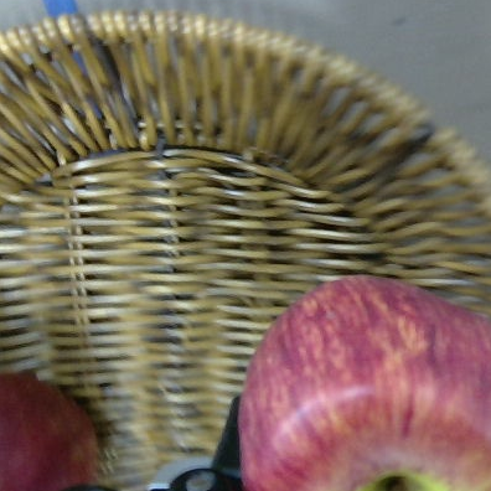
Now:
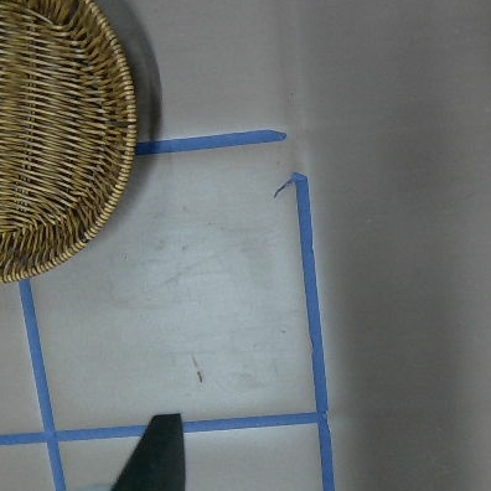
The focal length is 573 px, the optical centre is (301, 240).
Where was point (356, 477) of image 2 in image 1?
out of view
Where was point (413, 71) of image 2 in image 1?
out of view
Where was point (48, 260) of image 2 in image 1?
out of view
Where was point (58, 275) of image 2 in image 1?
out of view
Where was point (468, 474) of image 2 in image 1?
out of view
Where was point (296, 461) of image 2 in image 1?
out of view
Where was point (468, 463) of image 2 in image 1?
out of view
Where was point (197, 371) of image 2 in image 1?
out of view
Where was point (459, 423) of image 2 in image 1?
out of view
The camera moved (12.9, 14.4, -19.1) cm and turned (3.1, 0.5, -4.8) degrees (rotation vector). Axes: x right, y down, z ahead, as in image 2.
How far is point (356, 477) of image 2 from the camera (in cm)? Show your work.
In image 1: out of view, so can't triangulate
Depth by eye ≈ 49.8 cm
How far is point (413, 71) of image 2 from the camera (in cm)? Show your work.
In image 1: out of view, so can't triangulate
Depth by eye ≈ 44.3 cm
